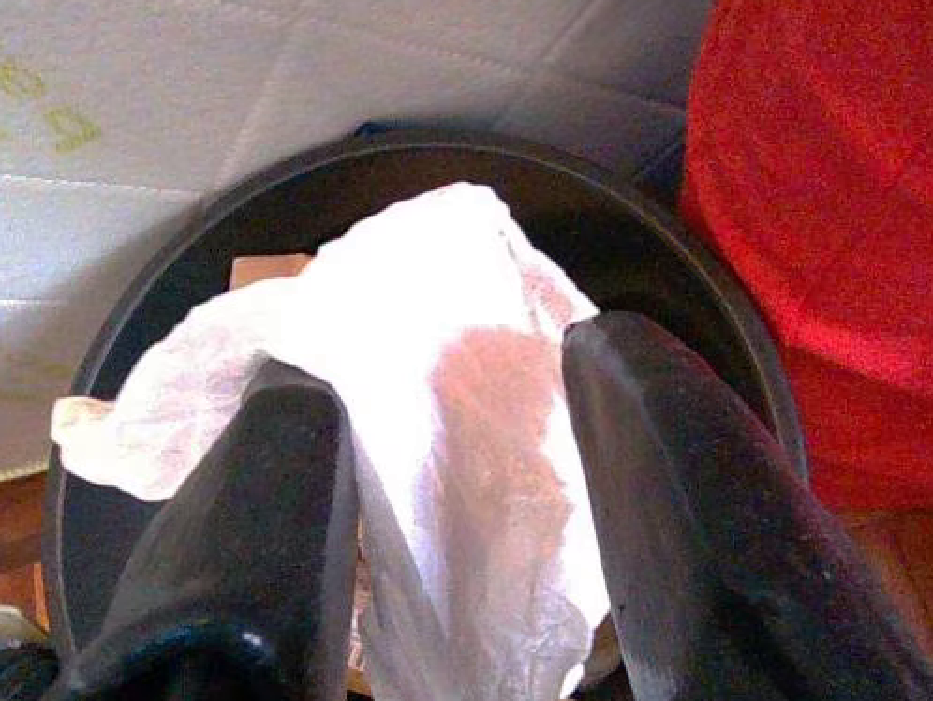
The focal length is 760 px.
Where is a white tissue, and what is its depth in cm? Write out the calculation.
Location: (424, 392)
Edge pixels: (240, 289), (589, 653)
Size in pixels = √((589 − 240)² + (653 − 289)²) = 504 px
Real size ≈ 7.0 cm
Depth = focal length × real size / size in pixels = 760 × 7.0 / 504 = 10.6 cm
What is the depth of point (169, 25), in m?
0.23
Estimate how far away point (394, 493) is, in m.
0.10
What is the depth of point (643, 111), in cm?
35.2
